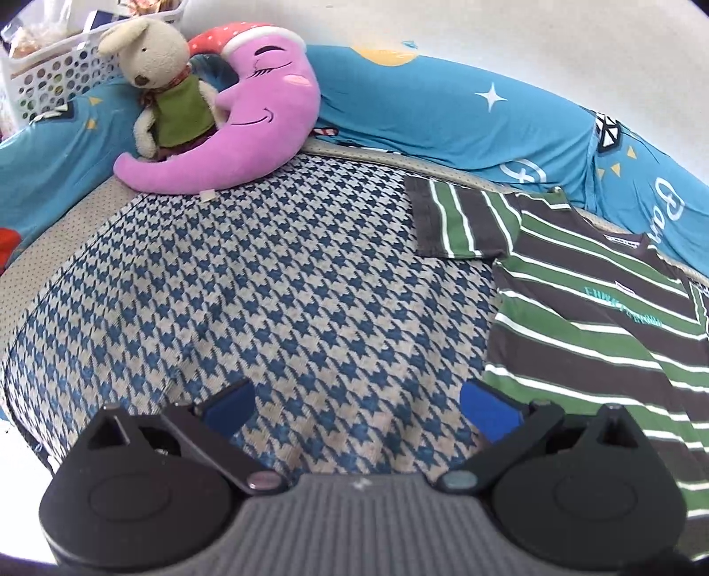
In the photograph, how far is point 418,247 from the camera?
1.088 ft

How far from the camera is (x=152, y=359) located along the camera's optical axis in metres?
0.22

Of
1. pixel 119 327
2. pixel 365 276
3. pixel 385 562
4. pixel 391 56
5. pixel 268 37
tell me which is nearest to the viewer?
pixel 385 562

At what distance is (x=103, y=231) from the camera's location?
30.0 centimetres

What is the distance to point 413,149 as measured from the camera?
47.3 centimetres

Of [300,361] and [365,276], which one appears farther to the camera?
[365,276]

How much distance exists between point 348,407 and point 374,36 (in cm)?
60.0

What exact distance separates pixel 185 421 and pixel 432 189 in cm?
41.2

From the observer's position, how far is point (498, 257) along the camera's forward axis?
1.062 feet

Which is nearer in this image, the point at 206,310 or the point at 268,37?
the point at 206,310

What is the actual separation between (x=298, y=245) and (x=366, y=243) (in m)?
0.07

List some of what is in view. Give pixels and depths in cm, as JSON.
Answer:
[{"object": "checked bed cover", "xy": [266, 288], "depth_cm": 28.8}, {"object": "striped shirt", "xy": [590, 310], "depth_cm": 29.8}]

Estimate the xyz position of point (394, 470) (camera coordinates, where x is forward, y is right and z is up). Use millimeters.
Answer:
(192, 22, -106)

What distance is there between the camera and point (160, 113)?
14.50 inches

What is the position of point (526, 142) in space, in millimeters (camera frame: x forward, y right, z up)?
(415, 254, 249)

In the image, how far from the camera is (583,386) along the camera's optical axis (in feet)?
0.78

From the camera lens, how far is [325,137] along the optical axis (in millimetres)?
491

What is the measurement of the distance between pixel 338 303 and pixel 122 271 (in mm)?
223
